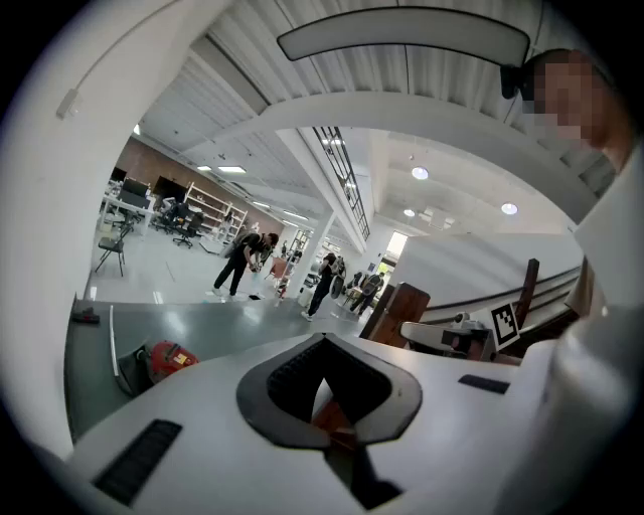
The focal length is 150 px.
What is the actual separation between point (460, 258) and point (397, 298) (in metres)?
1.752

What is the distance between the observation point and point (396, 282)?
200.9 cm

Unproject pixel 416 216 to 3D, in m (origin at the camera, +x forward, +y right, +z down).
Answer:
(7.005, 4.871, -2.198)

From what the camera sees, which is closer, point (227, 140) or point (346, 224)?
point (227, 140)

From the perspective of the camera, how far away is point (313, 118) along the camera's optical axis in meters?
1.118

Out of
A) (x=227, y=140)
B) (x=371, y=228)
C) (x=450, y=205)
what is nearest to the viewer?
(x=227, y=140)

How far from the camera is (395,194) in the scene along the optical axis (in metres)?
6.846

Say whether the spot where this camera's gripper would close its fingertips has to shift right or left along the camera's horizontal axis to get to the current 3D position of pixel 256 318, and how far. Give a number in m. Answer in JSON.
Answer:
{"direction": "left", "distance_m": 0.976}

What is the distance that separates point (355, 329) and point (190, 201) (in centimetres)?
718.2

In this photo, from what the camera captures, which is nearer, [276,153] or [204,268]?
[276,153]

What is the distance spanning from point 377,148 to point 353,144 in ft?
2.897

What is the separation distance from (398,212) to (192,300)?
28.922 ft

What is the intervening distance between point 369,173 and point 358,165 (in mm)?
506

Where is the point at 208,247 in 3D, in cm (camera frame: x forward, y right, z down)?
(462.1, -395.8, -39.3)

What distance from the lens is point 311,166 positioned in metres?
2.270

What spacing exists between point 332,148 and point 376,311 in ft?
10.521

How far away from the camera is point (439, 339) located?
171 mm

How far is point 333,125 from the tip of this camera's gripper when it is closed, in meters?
1.619

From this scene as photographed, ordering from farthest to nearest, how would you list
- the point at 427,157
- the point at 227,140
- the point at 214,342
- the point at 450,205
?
the point at 450,205 > the point at 427,157 > the point at 227,140 > the point at 214,342

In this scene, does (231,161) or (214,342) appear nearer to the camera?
(214,342)

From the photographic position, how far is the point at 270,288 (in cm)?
443.7

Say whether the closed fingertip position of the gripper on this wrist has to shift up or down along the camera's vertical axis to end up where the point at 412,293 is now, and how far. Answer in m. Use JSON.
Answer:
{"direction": "down", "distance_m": 0.100}

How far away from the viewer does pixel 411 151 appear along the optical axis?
13.318ft

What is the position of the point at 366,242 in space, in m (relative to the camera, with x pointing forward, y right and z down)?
(8.134, 2.462, -0.891)

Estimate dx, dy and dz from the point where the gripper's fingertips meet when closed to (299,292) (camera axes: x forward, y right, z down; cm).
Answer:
(383.2, -60.2, 82.3)

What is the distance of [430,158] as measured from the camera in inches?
152.60

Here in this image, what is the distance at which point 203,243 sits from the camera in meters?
4.698
